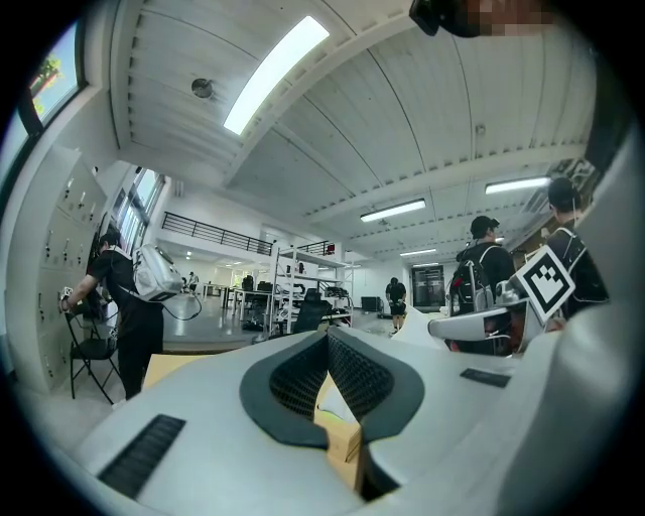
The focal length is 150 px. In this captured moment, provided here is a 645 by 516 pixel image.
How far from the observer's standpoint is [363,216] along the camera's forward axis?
8.657 feet

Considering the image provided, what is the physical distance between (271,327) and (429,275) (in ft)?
18.524

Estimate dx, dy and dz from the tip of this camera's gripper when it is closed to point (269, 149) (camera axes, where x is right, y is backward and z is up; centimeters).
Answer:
(-72.0, -156.3, 145.5)

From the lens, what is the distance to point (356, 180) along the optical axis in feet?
7.297

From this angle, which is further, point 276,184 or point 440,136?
point 276,184

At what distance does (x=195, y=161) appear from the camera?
1676 mm

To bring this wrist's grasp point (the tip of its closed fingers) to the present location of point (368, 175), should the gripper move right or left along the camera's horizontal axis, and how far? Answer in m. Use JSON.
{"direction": "right", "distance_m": 0.652}

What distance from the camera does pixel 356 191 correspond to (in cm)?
249.1

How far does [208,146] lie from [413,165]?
2834 mm

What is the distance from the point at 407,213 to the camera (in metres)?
2.990

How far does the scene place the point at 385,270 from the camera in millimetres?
5319

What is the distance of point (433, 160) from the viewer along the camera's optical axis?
160.7cm

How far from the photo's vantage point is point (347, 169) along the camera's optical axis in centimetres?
200.5

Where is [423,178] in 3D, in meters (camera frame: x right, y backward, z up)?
(1.470, -1.877, 1.166)

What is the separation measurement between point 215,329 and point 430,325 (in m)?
3.194

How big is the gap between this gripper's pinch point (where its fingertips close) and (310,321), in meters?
2.142

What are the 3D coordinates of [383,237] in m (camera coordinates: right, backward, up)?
(1.752, -4.335, 0.598)

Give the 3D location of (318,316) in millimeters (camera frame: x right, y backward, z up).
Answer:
(-78, -2059, -841)

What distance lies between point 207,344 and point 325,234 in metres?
3.368

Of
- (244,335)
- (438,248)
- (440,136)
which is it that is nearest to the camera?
(440,136)

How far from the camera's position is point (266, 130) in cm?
122.8

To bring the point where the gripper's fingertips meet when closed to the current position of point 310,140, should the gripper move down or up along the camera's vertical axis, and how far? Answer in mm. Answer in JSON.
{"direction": "up", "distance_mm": 1448}

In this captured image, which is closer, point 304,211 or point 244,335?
point 244,335

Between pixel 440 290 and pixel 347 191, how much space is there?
17.296 feet

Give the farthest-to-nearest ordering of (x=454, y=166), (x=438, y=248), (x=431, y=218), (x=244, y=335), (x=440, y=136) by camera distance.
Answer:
(x=438, y=248), (x=431, y=218), (x=244, y=335), (x=454, y=166), (x=440, y=136)

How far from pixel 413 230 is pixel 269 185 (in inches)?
142.69

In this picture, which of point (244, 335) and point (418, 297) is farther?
point (418, 297)
